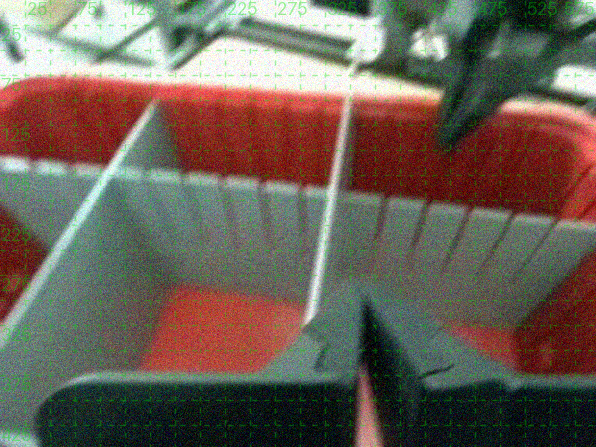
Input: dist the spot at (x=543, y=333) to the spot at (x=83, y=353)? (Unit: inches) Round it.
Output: 15 inches
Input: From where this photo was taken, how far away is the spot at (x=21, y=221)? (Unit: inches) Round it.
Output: Looks like 15 inches.
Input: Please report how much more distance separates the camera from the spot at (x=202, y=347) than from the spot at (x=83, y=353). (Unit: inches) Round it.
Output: Just about 4 inches.
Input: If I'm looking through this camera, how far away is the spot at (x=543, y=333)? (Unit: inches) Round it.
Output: About 13 inches.
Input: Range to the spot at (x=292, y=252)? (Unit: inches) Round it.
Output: 14 inches, roughly.
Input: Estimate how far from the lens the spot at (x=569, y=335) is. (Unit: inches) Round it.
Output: Roughly 12 inches from the viewpoint.
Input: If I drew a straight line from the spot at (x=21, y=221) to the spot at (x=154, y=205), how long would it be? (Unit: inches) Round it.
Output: That's roughly 6 inches.
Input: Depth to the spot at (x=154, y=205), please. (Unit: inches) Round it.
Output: Maybe 13 inches.
